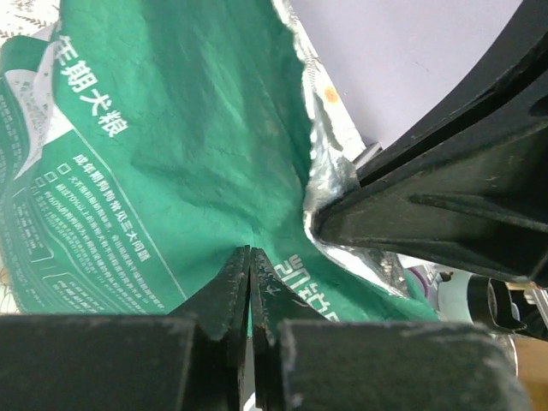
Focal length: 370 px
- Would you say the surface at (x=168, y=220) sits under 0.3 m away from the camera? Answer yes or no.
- yes
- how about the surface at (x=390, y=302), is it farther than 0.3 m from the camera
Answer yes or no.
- no
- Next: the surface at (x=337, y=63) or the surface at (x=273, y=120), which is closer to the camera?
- the surface at (x=273, y=120)
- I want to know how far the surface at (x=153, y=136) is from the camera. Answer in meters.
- 0.142 m
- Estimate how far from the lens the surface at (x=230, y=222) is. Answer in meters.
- 0.150 m
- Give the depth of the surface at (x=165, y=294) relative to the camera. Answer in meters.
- 0.165 m
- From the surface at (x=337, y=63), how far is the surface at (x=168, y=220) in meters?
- 0.661 m
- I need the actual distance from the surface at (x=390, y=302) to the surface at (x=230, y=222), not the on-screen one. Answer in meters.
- 0.074 m
